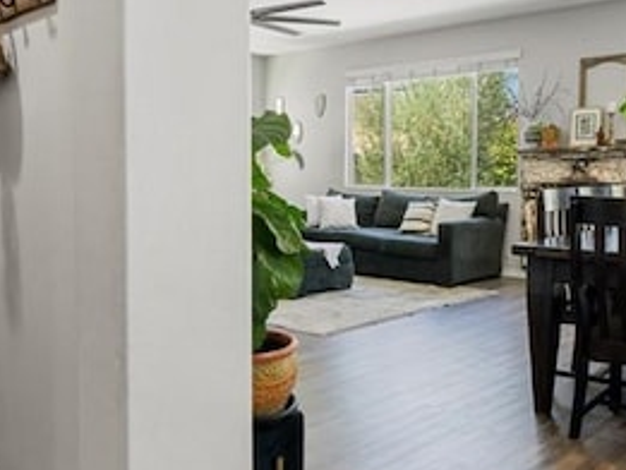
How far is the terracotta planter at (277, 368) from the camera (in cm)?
192.2
